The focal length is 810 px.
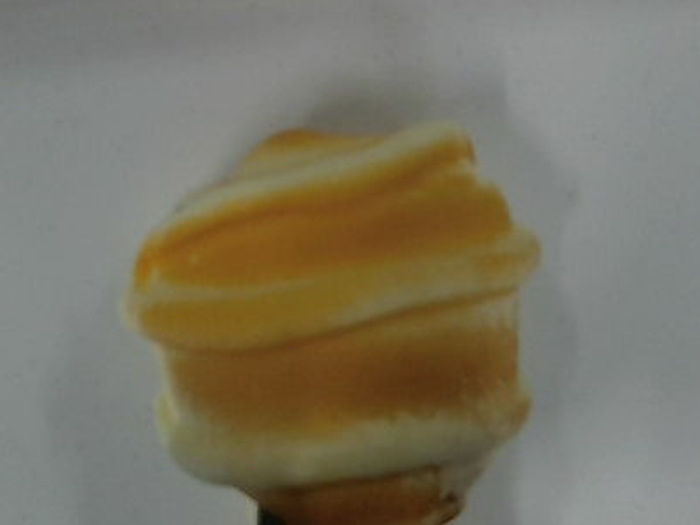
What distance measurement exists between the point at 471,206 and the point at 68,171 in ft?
0.227

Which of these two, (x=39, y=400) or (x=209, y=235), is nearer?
(x=209, y=235)

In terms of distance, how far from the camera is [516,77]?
14.2cm

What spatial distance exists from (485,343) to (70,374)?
7.7 cm

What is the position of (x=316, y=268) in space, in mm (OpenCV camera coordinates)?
(-5, 1, 124)

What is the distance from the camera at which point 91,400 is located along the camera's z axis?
15.1 cm

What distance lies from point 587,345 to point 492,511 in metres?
0.039

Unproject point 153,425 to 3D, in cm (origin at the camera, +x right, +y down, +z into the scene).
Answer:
(-3.8, 3.1, 15.4)

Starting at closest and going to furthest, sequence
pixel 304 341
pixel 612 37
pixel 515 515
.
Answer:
pixel 304 341 → pixel 612 37 → pixel 515 515

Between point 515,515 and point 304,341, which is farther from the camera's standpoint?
point 515,515

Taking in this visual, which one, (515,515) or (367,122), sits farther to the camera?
(515,515)

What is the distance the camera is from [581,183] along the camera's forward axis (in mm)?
150

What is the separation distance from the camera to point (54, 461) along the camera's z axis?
0.154 meters

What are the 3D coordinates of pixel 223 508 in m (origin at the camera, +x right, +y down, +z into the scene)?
(-0.025, 0.049, 0.162)

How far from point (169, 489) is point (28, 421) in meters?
0.030

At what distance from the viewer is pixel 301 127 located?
14.0cm

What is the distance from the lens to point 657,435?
0.549 ft

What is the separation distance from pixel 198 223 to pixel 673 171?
0.086 meters

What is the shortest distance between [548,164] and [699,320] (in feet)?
0.144

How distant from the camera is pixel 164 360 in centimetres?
12.6

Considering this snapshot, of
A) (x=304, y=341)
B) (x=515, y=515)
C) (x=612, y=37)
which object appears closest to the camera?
(x=304, y=341)

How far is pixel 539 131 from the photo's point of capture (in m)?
0.146

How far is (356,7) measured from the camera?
135 millimetres
